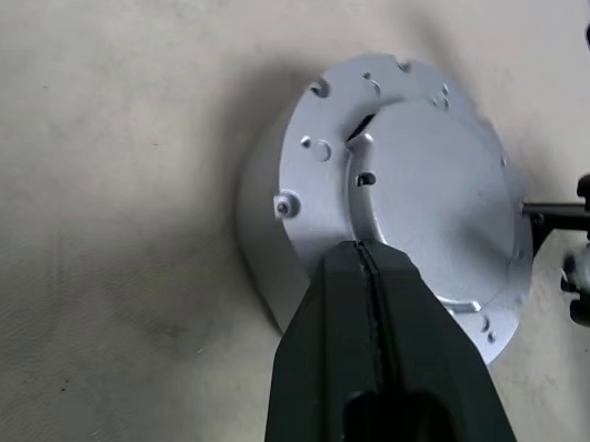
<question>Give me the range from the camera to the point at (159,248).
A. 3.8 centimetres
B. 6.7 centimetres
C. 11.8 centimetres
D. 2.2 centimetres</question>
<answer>C.</answer>
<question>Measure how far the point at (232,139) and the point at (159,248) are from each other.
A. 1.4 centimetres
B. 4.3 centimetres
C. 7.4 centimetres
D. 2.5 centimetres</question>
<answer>B.</answer>
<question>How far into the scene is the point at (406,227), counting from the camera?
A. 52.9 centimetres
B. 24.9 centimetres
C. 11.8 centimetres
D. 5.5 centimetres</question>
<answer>C.</answer>
